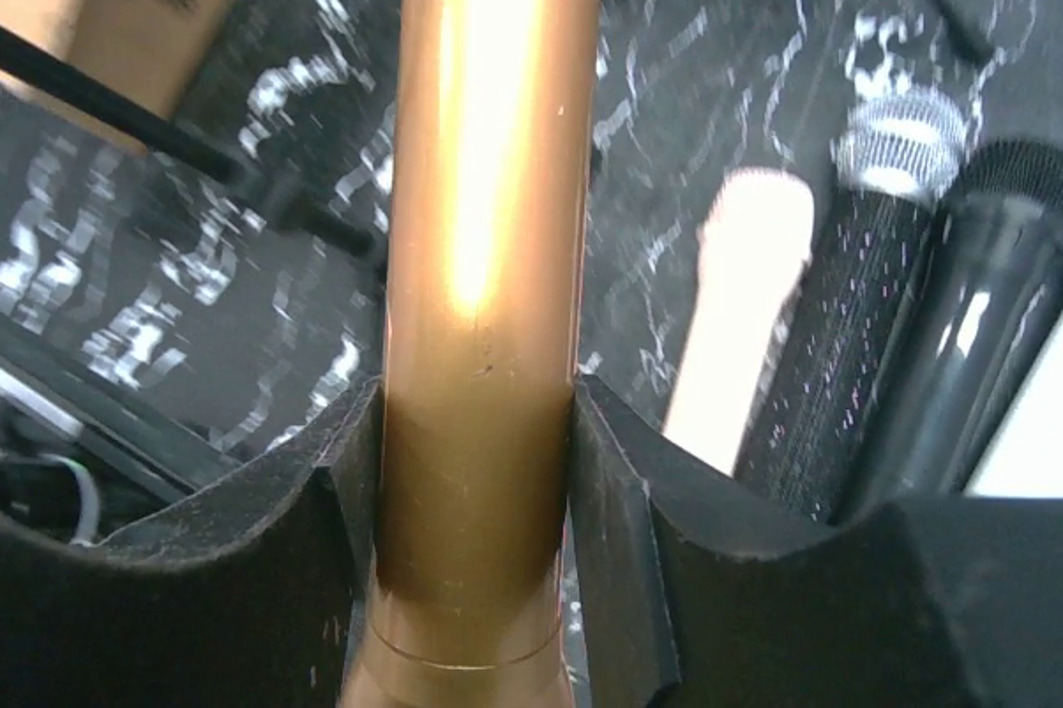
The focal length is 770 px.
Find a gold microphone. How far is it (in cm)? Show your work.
Location: (461, 647)
Endpoints: (388, 280), (577, 288)
Size in pixels = √((577 − 388)² + (288 − 280)²) = 189 px
Physical size ≈ 3.1 cm
Depth = focal length × physical size / size in pixels = 770 × 3.1 / 189 = 12.6 cm
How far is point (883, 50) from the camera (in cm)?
37.1
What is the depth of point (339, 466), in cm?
9.6
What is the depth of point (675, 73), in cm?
40.2
